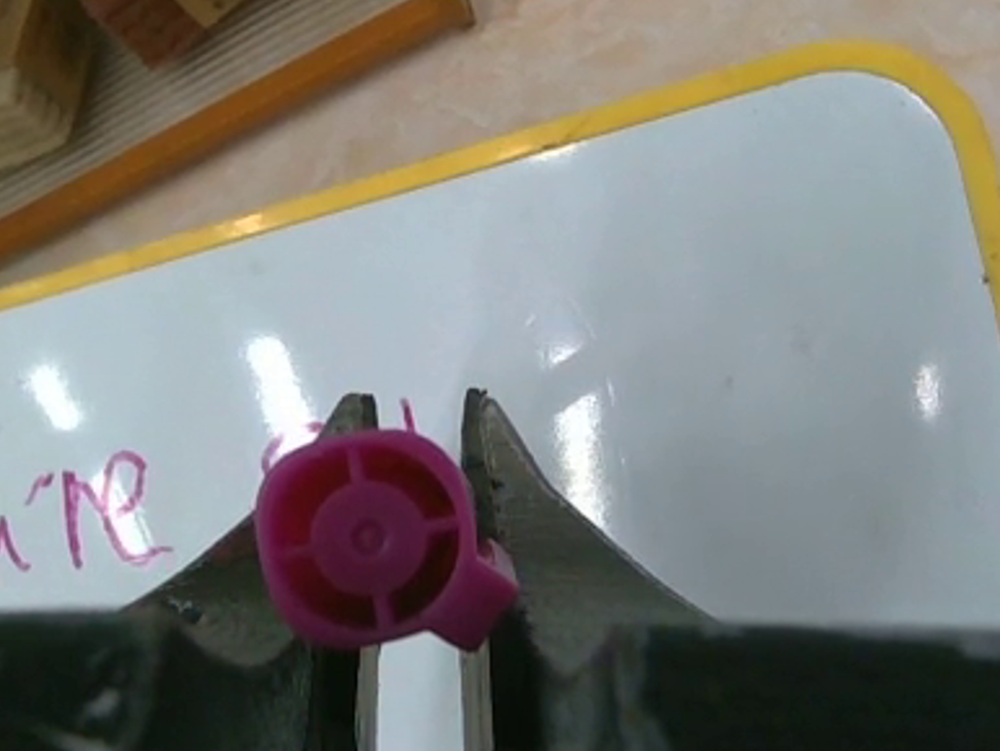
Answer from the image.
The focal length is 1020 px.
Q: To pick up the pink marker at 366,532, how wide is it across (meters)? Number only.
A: 0.016
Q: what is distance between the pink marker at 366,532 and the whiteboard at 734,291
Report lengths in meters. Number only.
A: 0.131
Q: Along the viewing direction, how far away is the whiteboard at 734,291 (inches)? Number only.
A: 7.6
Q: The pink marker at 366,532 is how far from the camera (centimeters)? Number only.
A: 7.6
